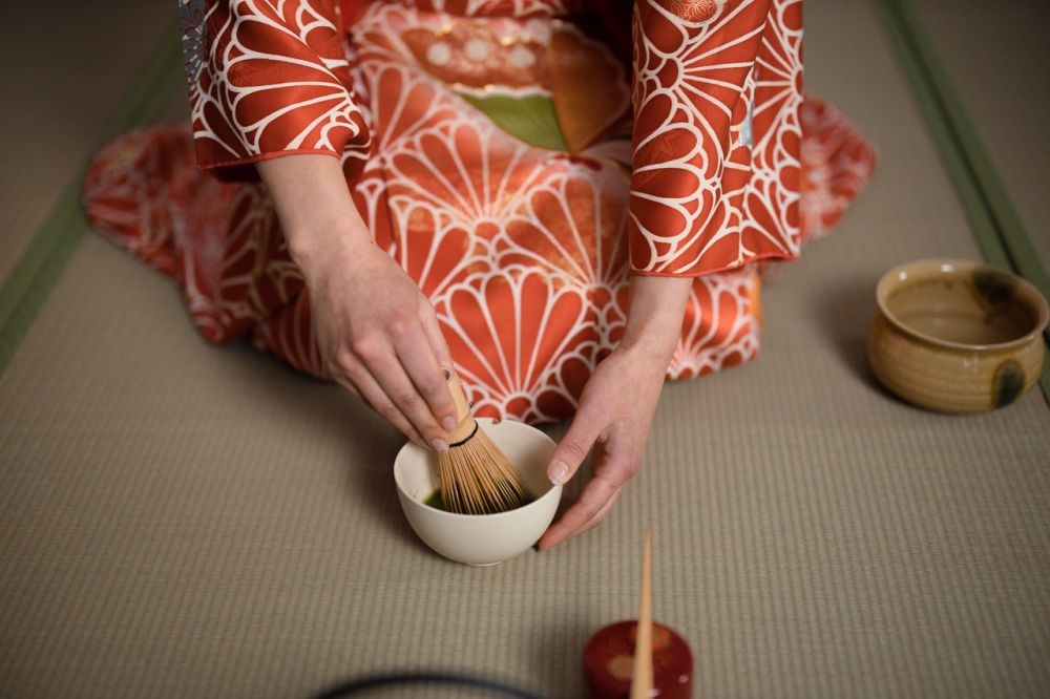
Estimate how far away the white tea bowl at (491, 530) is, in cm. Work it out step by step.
Opposite edges: (396, 491), (562, 491)
Physical span ≈ 15.9 cm
Span in the image = 562 - 396 = 166 px
Focal length ≈ 1020 px
Distance from the camera = focal length × physical span / span in the image = 1020 × 15.9 / 166 = 97.7 cm
